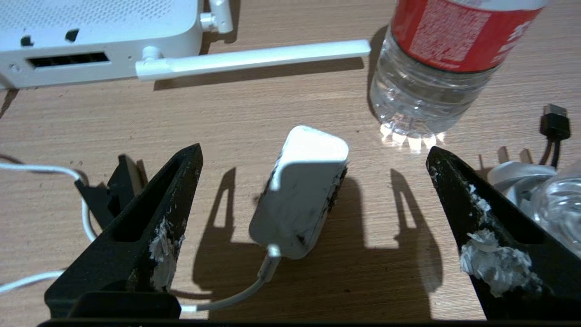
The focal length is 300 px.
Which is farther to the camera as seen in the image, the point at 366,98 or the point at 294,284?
the point at 366,98

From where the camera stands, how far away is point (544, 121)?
0.198 meters

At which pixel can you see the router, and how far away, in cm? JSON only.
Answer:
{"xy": [91, 41], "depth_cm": 19.7}

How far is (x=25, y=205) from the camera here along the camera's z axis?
175mm

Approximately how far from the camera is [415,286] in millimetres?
151

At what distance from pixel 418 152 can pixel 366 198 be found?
5.0cm

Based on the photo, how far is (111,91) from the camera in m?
0.220

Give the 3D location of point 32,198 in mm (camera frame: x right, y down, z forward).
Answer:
(-157, 20, 177)

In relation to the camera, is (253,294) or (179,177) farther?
(253,294)

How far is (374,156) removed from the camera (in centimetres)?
19.1

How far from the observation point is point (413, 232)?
0.543 feet

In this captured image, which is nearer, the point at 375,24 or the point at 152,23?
the point at 152,23

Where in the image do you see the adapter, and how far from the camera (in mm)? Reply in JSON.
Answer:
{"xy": [301, 195], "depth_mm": 124}

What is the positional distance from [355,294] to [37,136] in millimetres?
228

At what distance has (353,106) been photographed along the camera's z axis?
0.211m

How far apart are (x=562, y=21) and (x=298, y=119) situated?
0.256 m

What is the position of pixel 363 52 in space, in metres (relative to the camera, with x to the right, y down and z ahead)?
(0.051, -0.080, 0.206)

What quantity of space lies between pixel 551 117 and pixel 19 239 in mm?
340

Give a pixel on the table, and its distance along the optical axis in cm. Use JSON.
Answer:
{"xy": [253, 118], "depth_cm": 20.6}

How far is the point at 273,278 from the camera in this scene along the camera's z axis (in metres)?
0.154
